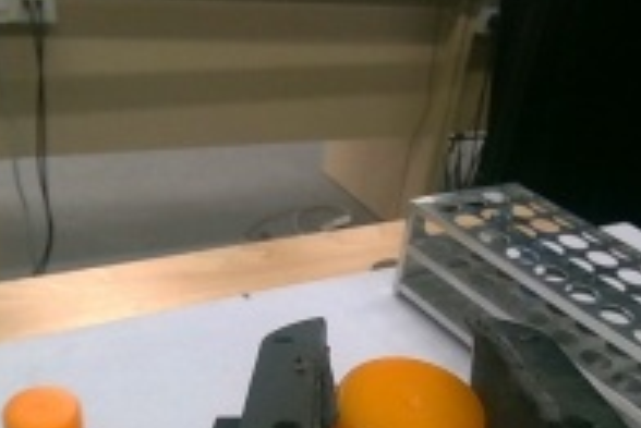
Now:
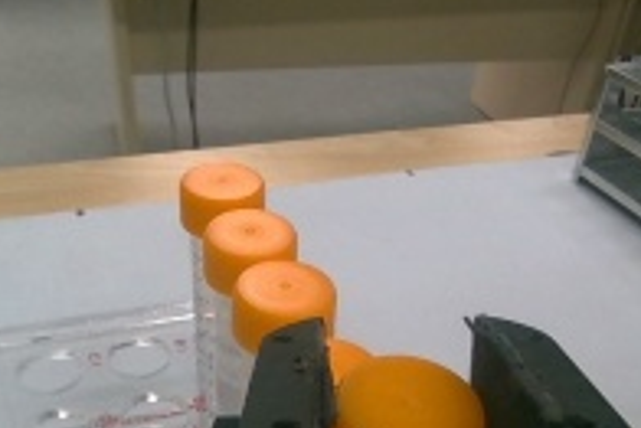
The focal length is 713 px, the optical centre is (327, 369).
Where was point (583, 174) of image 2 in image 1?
[401, 289]
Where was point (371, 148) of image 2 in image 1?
[212, 265]
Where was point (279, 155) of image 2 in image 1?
[125, 277]
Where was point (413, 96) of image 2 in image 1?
[269, 167]
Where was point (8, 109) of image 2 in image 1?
out of view
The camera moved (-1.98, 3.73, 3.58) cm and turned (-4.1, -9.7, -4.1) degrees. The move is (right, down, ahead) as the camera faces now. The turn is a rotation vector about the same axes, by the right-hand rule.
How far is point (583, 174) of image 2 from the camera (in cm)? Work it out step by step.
Match in image 1: (401, 289)
Lens distortion: small
With the camera's turn undone = (401, 289) rotated by (4.1, 9.7, 4.1) degrees = (536, 243)
Shift in y = 243 − 174 = 69 px
Pixels from centre = 243 − 369 = -126 px
Depth = (focal length × move down − pixels from centre × move ahead) ÷ shift = (713 × 3.73 − (-126) × 3.58) ÷ 69 = (2659.49 − (-451.08)) ÷ 69 = 3110.57 ÷ 69 = 45.1 cm
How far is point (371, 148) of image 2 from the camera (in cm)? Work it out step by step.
Match in image 1: (212, 265)
Lens distortion: small
With the camera's turn undone = (212, 265) rotated by (4.1, 9.7, 4.1) degrees = (342, 210)
Shift in y = 210 − 148 = 62 px
Pixels from centre = 210 − 369 = -159 px
Depth = (focal length × move down − pixels from centre × move ahead) ÷ shift = (713 × 3.73 − (-159) × 3.58) ÷ 62 = (2659.49 − (-569.22)) ÷ 62 = 3228.71 ÷ 62 = 52.1 cm
